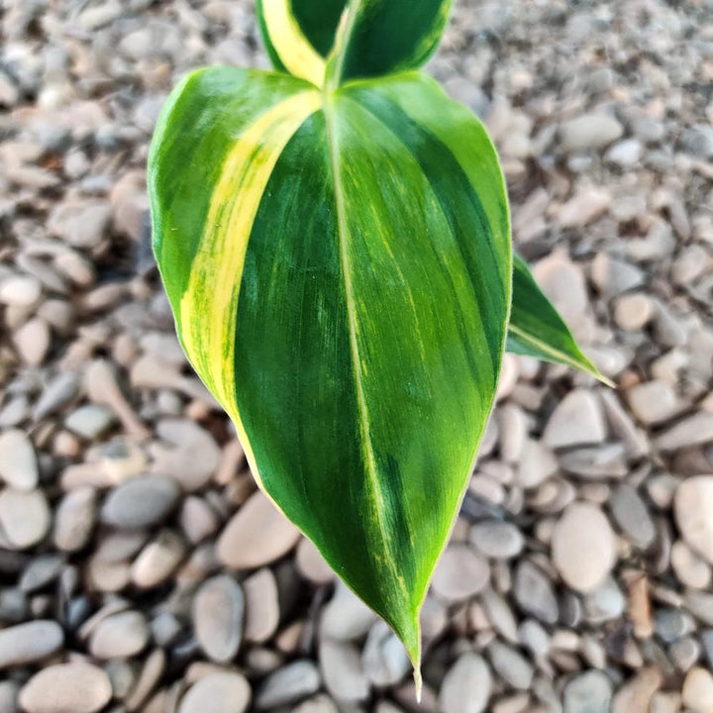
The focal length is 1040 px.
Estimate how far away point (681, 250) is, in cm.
39.4
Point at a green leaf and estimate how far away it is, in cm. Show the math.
Location: (342, 305)
Endpoints: (282, 77), (416, 666)
Size in the image = √((416 − 282)² + (666 − 77)²) = 604 px
True size ≈ 12.1 cm
Depth = focal length × true size ÷ size in the image = 1040 × 12.1 ÷ 604 = 20.8 cm
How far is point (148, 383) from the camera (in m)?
0.339
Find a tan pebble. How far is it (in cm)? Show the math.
Location: (583, 547)
Endpoints: (581, 503), (585, 591)
Size in the image = √((585 − 581)² + (591 − 503)²) = 88 px
True size ≈ 2.6 cm
Depth = focal length × true size ÷ size in the image = 1040 × 2.6 ÷ 88 = 30.7 cm
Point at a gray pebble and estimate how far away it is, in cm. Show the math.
Location: (219, 618)
Endpoints: (219, 575), (219, 662)
Size in the image = 662 − 575 = 87 px
True size ≈ 2.4 cm
Depth = focal length × true size ÷ size in the image = 1040 × 2.4 ÷ 87 = 28.7 cm
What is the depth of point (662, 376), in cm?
35.2
